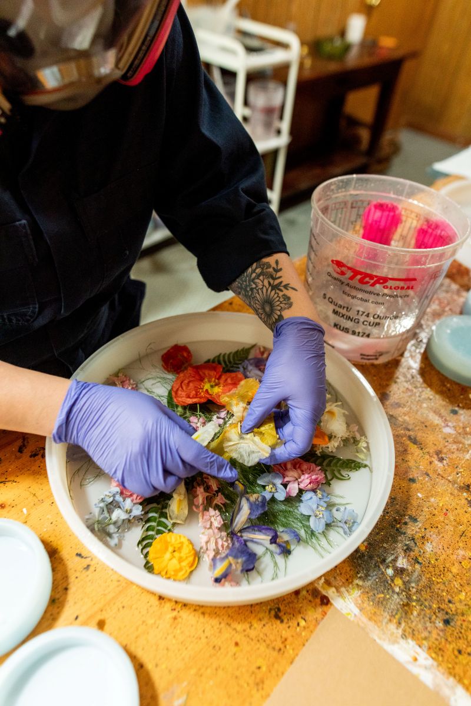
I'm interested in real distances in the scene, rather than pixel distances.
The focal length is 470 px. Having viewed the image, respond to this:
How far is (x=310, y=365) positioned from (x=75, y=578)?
0.45 meters

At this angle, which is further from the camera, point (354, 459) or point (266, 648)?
point (354, 459)

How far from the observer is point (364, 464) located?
0.73m

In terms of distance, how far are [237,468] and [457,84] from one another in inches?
176

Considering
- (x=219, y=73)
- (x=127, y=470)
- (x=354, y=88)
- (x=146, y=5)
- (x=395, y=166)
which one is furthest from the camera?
(x=395, y=166)

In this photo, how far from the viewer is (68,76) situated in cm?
50

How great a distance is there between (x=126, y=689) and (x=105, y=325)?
67 centimetres

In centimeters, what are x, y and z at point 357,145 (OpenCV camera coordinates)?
(91, -155, 351)

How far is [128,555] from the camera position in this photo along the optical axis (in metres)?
0.60

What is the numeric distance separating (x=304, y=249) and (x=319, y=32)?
4.90ft

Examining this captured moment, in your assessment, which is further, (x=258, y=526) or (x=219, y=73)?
(x=219, y=73)

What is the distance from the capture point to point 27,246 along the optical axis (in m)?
0.67

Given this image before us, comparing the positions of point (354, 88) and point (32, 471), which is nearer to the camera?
point (32, 471)

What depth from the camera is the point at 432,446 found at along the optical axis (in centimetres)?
79

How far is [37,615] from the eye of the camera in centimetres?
52

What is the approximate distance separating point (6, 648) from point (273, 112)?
2.45 m

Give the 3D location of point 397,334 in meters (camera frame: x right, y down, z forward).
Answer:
(0.31, -0.04, 0.89)

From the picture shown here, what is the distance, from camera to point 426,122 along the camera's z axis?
429 cm

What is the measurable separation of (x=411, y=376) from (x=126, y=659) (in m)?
0.68

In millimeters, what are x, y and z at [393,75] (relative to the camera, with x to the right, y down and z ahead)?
(1040, -1830, 3098)

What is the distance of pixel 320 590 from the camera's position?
23.7 inches

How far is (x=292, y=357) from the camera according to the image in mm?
750

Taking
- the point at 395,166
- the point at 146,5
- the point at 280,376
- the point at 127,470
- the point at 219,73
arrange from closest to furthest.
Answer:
the point at 146,5
the point at 127,470
the point at 280,376
the point at 219,73
the point at 395,166
